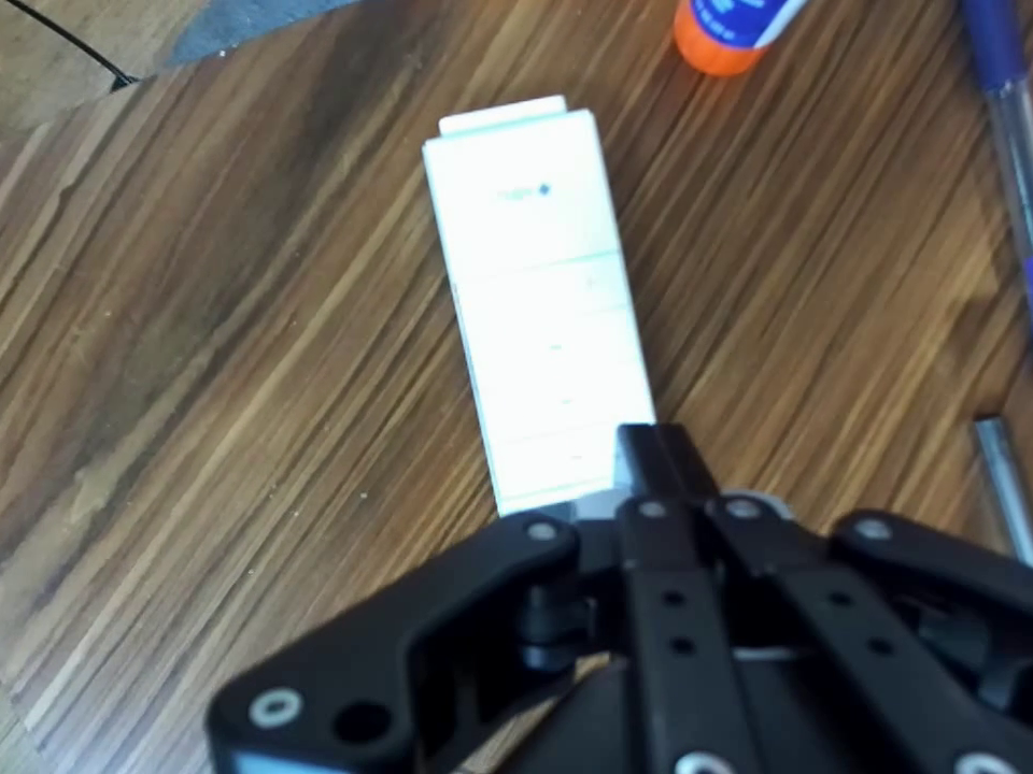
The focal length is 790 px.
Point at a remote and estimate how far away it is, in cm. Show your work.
Location: (532, 290)
Endpoints: (457, 319), (628, 283)
Size in the image = sqrt((628 - 457)^2 + (319 - 283)^2) = 175 px
Real size ≈ 4.4 cm
Depth = focal length * real size / size in the image = 790 * 4.4 / 175 = 19.9 cm
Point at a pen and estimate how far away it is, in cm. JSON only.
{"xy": [1022, 183], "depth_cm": 21.3}
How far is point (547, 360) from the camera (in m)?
0.199
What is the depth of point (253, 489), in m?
0.211
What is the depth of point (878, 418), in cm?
21.9
